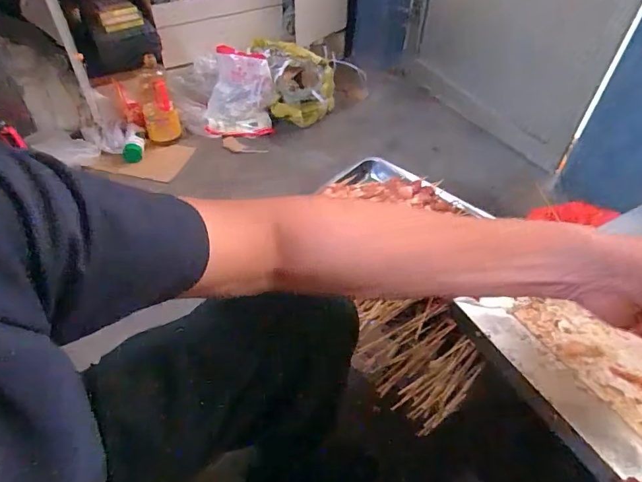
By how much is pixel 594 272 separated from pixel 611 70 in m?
1.09

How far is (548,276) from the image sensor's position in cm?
31.7

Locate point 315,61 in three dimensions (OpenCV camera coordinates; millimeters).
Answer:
(-22, -588, 1423)

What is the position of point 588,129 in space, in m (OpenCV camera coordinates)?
(0.723, -0.302, 1.225)

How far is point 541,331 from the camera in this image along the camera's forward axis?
1.313 feet

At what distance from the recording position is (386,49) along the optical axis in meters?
1.84

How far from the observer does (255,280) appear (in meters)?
0.32

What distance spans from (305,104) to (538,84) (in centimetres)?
78.9

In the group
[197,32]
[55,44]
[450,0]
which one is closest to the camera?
[55,44]

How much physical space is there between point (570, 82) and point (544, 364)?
133.2 cm

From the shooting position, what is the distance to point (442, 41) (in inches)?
65.98

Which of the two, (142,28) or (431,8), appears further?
(431,8)

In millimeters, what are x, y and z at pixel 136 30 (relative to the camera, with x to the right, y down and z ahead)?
(-573, -655, 1313)

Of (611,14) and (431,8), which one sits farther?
(431,8)

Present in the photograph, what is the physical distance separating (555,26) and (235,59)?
1.02 meters

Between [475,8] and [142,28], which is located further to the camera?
[475,8]

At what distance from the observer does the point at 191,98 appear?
146.2cm

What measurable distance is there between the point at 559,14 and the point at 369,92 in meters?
0.61

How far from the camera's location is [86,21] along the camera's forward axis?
51.04 inches

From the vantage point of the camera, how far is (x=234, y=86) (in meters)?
1.42

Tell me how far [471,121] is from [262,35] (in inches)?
32.90

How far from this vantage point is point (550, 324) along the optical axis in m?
0.41

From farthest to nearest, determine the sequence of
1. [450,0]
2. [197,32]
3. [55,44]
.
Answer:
[450,0], [197,32], [55,44]
